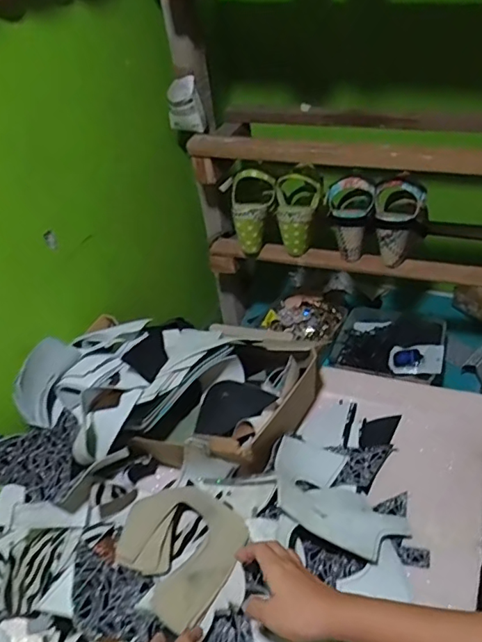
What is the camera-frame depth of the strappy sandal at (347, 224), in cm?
88.4
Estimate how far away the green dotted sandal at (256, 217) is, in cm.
92.5
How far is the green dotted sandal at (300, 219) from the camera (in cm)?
91.3
